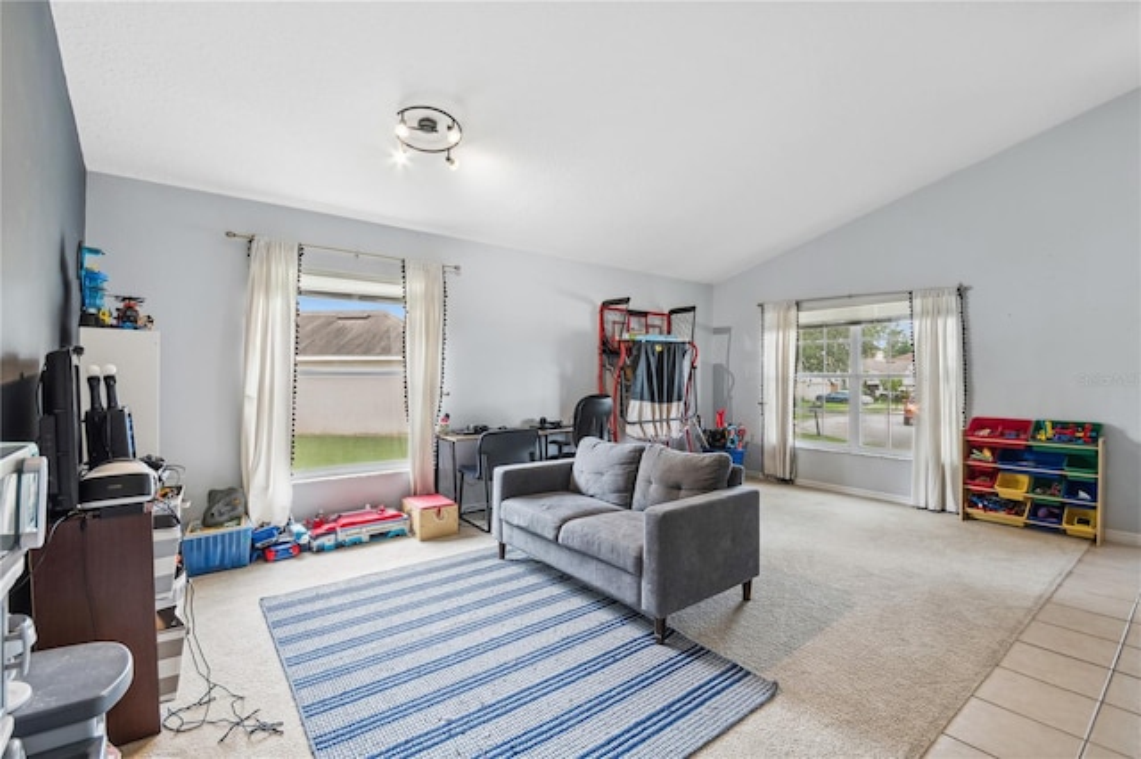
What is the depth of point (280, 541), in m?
3.494
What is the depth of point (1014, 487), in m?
4.311
